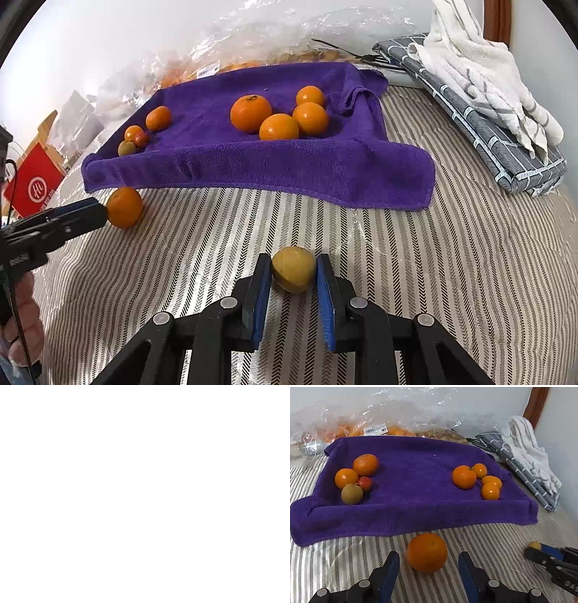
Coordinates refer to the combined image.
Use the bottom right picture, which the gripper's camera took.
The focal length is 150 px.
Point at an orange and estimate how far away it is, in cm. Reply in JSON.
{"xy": [427, 552], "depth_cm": 12.9}
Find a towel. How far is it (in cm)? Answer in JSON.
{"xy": [412, 506], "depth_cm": 15.0}
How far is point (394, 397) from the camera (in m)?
0.300
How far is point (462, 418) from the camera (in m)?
0.330
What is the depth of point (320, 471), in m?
0.211
